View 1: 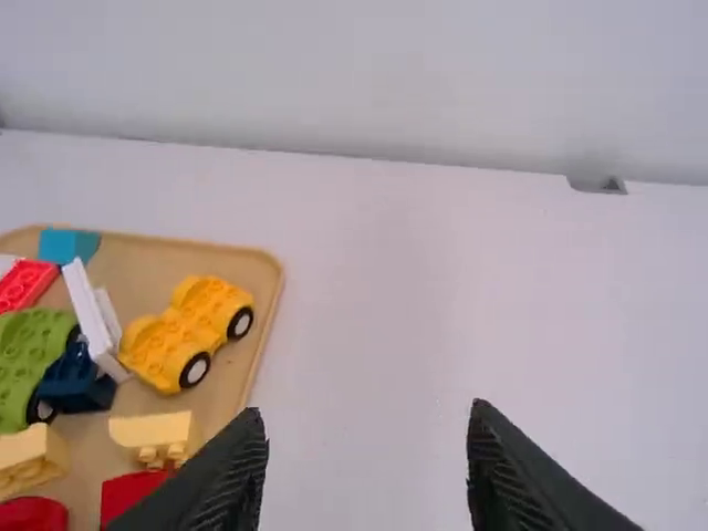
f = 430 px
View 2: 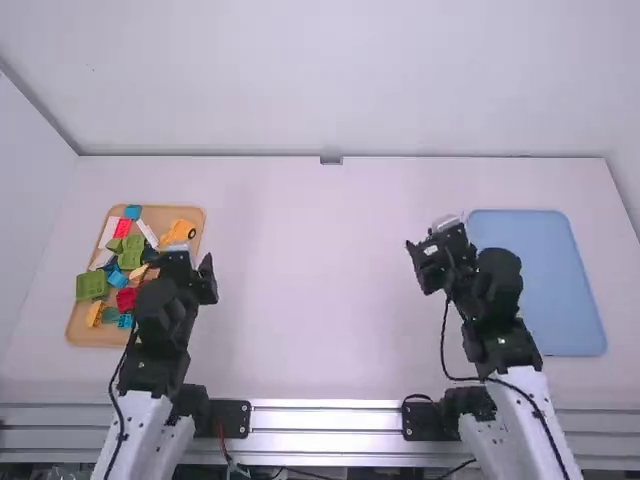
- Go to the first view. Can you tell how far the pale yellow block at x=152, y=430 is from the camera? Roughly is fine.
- 10 inches
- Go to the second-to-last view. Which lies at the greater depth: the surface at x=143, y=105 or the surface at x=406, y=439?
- the surface at x=143, y=105
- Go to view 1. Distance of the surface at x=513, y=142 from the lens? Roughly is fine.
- 21 inches
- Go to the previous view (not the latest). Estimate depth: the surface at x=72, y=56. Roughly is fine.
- 19 inches
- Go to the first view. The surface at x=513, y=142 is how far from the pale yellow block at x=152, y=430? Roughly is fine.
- 19 inches
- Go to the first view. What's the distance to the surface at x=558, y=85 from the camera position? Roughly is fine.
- 19 inches
